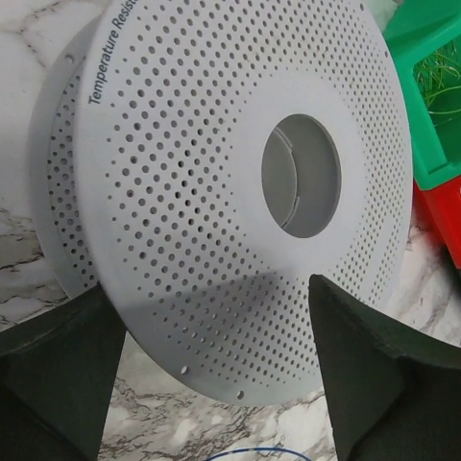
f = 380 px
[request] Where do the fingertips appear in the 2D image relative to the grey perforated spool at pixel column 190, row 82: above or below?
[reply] below
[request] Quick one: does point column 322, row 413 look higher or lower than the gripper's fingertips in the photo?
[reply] lower
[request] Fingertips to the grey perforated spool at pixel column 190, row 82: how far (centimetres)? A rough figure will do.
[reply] 7 cm
